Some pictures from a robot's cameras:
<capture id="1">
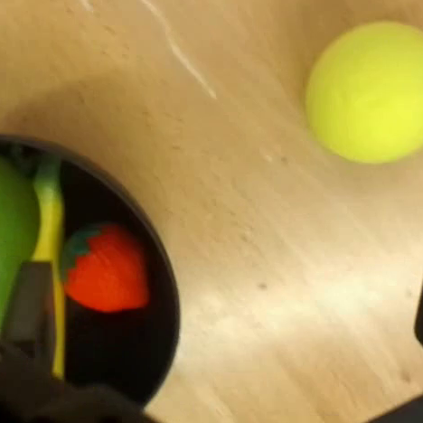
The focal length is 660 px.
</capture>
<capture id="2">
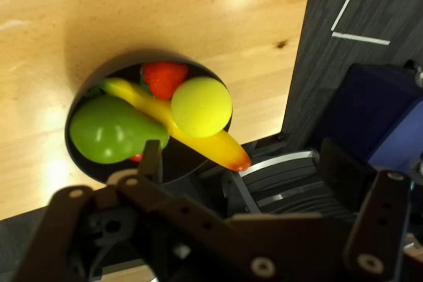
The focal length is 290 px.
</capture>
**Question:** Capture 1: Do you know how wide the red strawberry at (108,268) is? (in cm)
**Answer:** About 3.9 centimetres, judging by the image.

